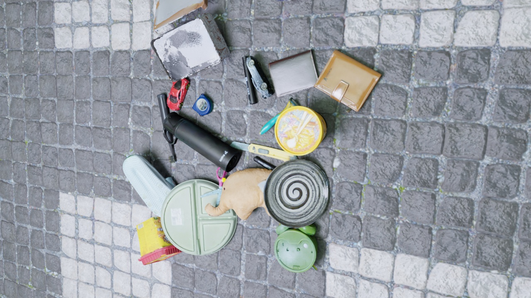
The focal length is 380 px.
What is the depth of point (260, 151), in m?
1.046
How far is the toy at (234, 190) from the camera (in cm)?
104.5
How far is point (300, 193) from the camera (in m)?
0.975
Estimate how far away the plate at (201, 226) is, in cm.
111.3
